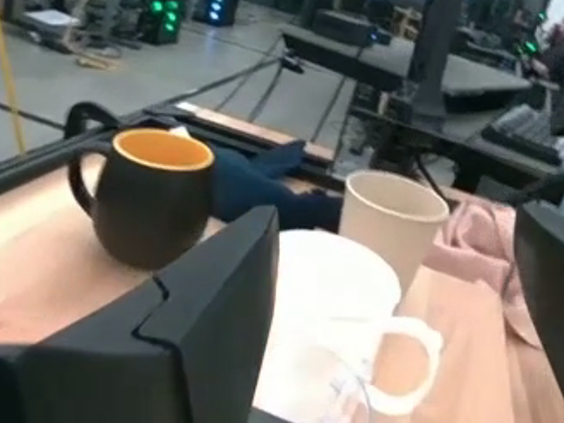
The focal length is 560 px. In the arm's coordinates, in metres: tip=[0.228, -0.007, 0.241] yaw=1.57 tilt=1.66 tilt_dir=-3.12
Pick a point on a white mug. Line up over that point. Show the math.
White mug: pixel (338, 291)
Where the gripper would land: below the picture
Offset right in the picture ≈ 0.020 m
Offset up in the picture ≈ 0.190 m
Picture right, in the arm's axes = (cos(yaw), sin(yaw)) = (cos(1.57), sin(1.57)) = (0.001, 1.000)
Picture up, in the arm's axes = (-sin(yaw), cos(yaw)) = (-1.000, 0.001)
Move = offset right × picture right + offset up × picture up = 0.020 × (0.001, 1.000) + 0.190 × (-1.000, 0.001) = (-0.190, 0.020) m
Goal = tip + move = (0.228, -0.007) + (-0.190, 0.020) = (0.038, 0.013) m
Distance to move = √((-0.190)² + 0.020²) = 0.191 m
Lined up before the move (within 0.02 m)? 0.191 ≥ 0.02, so no
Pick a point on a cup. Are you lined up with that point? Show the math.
Cup: pixel (148, 208)
Where the gripper would land: below the picture
Offset right in the picture ≈ -0.136 m
Offset up in the picture ≈ 0.341 m
Picture right, in the arm's axes = (cos(yaw), sin(yaw)) = (cos(1.57), sin(1.57)) = (0.001, 1.000)
Picture up, in the arm's axes = (-sin(yaw), cos(yaw)) = (-1.000, 0.001)
Move = offset right × picture right + offset up × picture up = -0.136 × (0.001, 1.000) + 0.341 × (-1.000, 0.001) = (-0.341, -0.136) m
Goal = tip + move = (0.228, -0.007) + (-0.341, -0.136) = (-0.113, -0.143) m
Distance to move = √((-0.341)² + (-0.136)²) = 0.367 m
Lined up (within 0.02 m)? 0.367 ≥ 0.02, so no
